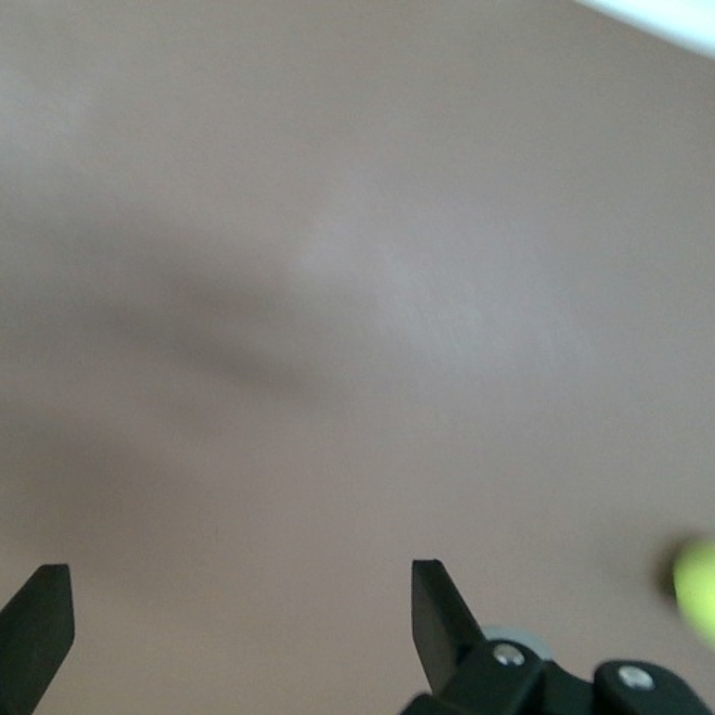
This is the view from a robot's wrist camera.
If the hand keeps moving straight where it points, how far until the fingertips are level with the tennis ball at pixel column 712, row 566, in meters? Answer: 0.257 m
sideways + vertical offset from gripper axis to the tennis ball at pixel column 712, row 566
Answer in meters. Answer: right 0.344 m and down 0.130 m
